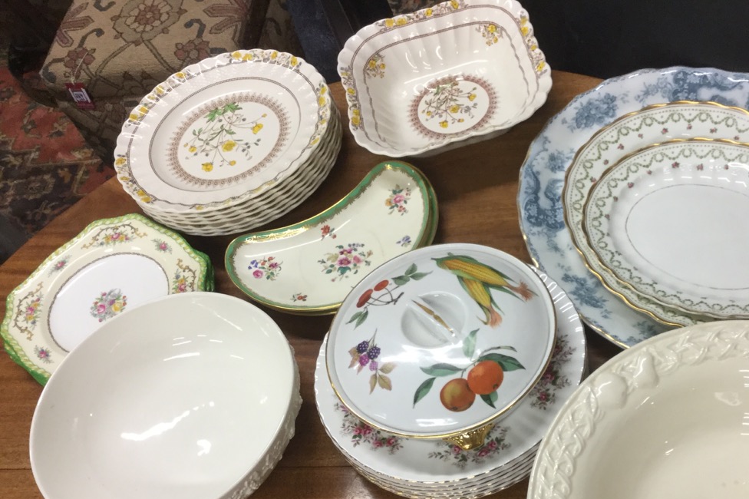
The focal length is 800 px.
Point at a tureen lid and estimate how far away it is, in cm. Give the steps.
Location: (441, 340)
Edges: (331, 381), (551, 299)
Apparent size = sqrt((551 - 331)**2 + (381 - 299)**2) = 235 px
Real size ~ 21.4 cm
Distance = focal length * real size / apparent size = 800 * 21.4 / 235 = 72.9 cm
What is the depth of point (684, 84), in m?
0.925
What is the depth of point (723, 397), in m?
0.697
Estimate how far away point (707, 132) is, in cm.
88.8
